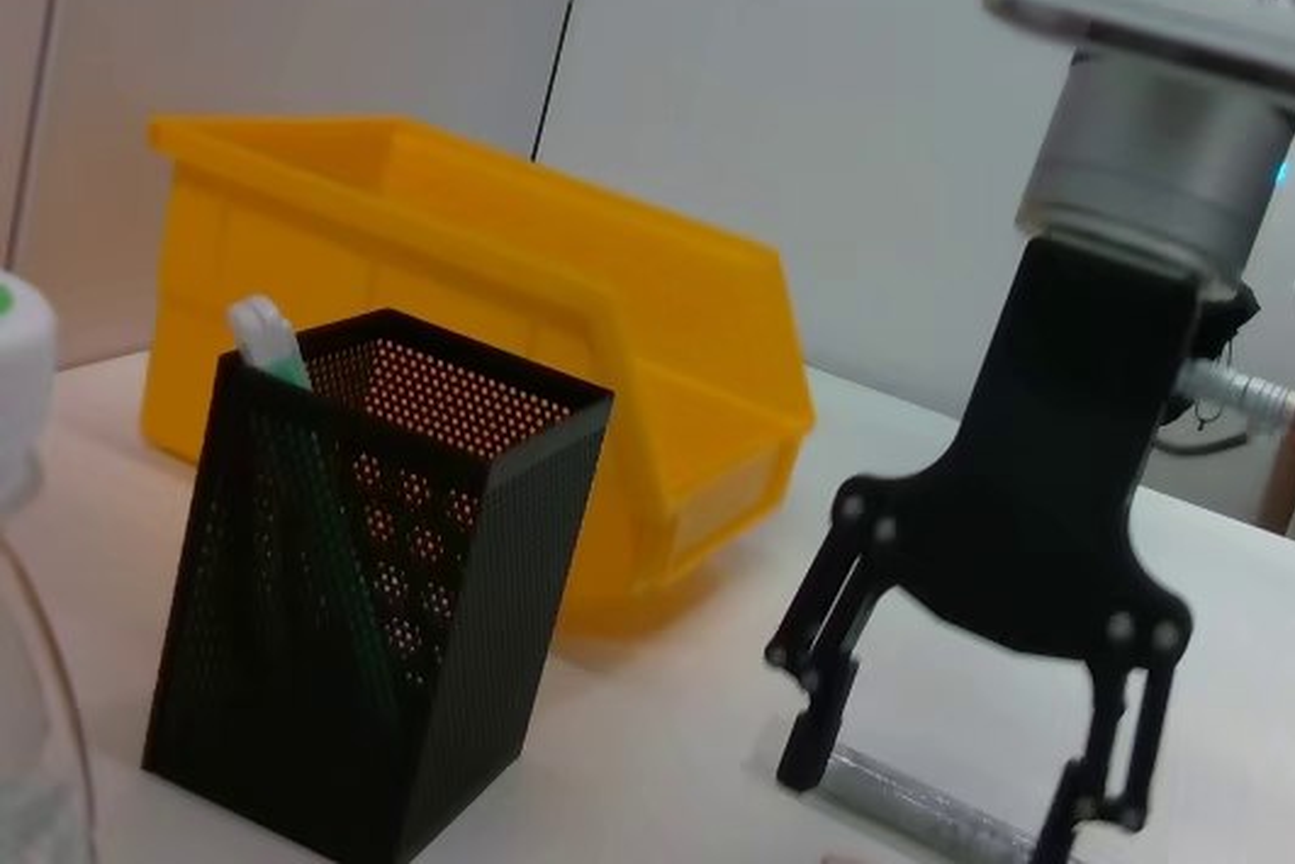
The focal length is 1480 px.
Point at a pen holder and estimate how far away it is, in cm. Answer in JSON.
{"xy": [385, 517], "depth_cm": 33.2}
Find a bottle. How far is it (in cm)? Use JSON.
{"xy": [45, 789], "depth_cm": 15.5}
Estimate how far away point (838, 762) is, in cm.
42.9
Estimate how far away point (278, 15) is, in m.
0.661
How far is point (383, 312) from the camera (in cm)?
40.0
